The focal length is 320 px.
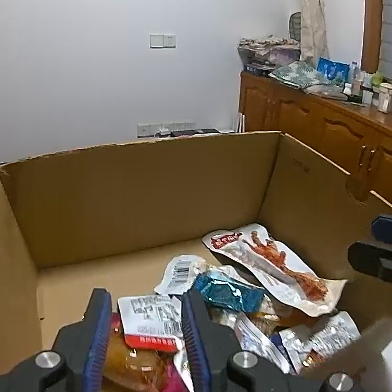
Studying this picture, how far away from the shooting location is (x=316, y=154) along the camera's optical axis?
31.0 cm

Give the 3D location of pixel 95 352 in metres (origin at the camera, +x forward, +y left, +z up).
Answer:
(0.077, 0.027, -0.043)

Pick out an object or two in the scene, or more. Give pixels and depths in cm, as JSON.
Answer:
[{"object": "open cardboard box", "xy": [141, 204], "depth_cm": 31.8}, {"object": "shiny blue packet", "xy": [226, 293], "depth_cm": 26.4}, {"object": "wooden cabinet", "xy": [359, 152], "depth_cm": 137.6}]

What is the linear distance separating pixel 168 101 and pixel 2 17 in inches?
47.27

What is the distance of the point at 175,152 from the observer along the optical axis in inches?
12.18

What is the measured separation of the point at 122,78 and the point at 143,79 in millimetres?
137

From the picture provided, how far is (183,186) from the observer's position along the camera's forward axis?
33.1 cm

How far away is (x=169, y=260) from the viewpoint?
1.110 feet

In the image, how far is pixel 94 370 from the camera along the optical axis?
7.3cm

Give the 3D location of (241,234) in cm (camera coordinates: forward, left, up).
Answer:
(37.0, -5.3, -4.4)

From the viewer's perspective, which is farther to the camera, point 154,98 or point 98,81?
point 154,98

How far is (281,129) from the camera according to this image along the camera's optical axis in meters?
1.907

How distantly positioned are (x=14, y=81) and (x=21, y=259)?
1.767 m

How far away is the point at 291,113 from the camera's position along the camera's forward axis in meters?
1.795

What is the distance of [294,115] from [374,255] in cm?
176.2

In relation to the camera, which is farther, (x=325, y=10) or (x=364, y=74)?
(x=325, y=10)

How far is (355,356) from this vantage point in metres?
0.156

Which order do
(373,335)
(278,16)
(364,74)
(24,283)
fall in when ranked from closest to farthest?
(373,335)
(24,283)
(364,74)
(278,16)
